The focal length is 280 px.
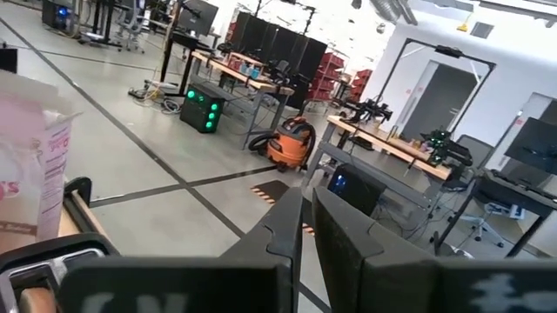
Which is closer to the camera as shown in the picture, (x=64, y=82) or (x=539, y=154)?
(x=539, y=154)

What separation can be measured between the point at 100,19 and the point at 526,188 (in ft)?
21.85

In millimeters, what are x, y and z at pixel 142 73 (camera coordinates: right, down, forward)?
(-2372, -1421, 4924)

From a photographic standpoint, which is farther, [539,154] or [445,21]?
[445,21]

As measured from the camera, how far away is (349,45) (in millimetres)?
5173

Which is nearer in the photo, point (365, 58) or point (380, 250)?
point (380, 250)

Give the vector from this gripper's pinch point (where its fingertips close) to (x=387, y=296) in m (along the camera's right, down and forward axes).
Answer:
(0.009, 0.007, -0.060)

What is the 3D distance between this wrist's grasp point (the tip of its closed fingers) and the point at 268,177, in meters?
2.89

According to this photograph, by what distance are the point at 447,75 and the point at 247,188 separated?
128.73 inches

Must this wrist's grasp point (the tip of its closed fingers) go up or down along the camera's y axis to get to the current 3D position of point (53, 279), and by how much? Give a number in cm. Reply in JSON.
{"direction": "down", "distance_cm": 11.4}

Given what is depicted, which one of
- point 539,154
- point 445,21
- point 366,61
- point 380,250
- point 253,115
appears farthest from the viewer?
point 366,61

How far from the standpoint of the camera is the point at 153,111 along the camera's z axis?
3563mm

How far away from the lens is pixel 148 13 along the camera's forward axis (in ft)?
16.86

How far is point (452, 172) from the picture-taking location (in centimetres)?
259.6

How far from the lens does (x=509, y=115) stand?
3.89 meters

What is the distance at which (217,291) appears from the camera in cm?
3.4

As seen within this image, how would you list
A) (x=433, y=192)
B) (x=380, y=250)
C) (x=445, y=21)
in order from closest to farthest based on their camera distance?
(x=380, y=250)
(x=433, y=192)
(x=445, y=21)

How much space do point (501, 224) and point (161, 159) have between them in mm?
3952

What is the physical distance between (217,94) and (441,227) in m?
2.93

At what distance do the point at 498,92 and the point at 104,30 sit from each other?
6665 millimetres

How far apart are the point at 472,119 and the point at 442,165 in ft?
6.97

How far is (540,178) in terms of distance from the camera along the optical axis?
2.22 m

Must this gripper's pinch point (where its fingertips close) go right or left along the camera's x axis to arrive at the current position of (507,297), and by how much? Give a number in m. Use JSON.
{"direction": "right", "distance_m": 0.017}

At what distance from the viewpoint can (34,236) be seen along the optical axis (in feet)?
1.14

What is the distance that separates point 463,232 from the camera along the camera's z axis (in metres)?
3.03

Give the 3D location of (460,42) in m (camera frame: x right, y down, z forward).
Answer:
(2.711, -1.657, 4.123)

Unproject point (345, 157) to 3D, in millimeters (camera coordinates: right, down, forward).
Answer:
(691, 36, 2880)
